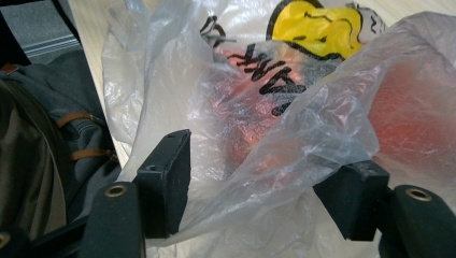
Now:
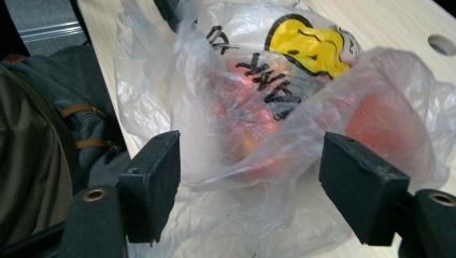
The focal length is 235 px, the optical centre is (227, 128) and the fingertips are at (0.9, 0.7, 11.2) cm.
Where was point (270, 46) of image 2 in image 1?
[273, 35]
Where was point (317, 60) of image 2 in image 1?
[327, 42]
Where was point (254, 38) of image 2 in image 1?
[254, 27]
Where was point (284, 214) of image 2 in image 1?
[300, 226]
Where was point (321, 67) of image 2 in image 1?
[331, 49]
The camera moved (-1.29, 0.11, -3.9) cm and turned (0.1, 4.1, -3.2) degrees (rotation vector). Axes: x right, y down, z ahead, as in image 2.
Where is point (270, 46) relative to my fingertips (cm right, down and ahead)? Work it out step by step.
Match in image 1: (273, 35)
Lens distortion: small
With the camera's turn undone = (273, 35) rotated by (-0.1, -4.1, 3.2) degrees = (261, 39)
Parallax in x = 261 − 270 = -9 px, too small to triangulate
Depth ≈ 24.1 cm
Right of the camera = (x − centre x) × depth ÷ focal length = (270 − 227) × 24.1 ÷ 235 = 4.4 cm
Down from the camera = (y − centre y) × depth ÷ focal length = (46 − 128) × 24.1 ÷ 235 = -8.4 cm
Offset = (right, down, depth) − fingertips = (4.4, -8.4, 24.1) − (0.9, 0.7, 11.2) = (3.5, -9.1, 12.9) cm
Between the fingers? no
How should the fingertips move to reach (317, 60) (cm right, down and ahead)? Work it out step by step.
Match in image 1: (327, 42)
Lens distortion: small, but the parallax is too slight for a reliable depth
Depth ≈ 23.4 cm
Right of the camera = (x − centre x) × depth ÷ focal length = (317 − 227) × 23.4 ÷ 235 = 9.0 cm
Down from the camera = (y − centre y) × depth ÷ focal length = (60 − 128) × 23.4 ÷ 235 = -6.8 cm
Offset = (right, down, depth) − fingertips = (9.0, -6.8, 23.4) − (0.9, 0.7, 11.2) = (8.1, -7.5, 12.2) cm
Between the fingers? no
